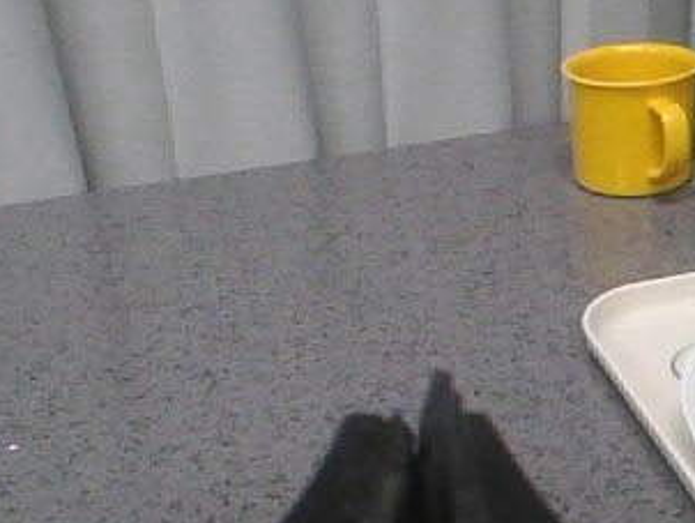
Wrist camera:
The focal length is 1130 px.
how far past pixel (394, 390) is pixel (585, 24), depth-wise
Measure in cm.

Estimated 25.0 cm.

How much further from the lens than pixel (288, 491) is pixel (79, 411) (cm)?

Just about 7.0 cm.

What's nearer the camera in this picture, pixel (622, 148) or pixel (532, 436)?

I'd say pixel (532, 436).

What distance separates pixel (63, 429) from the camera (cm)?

47.3 cm.

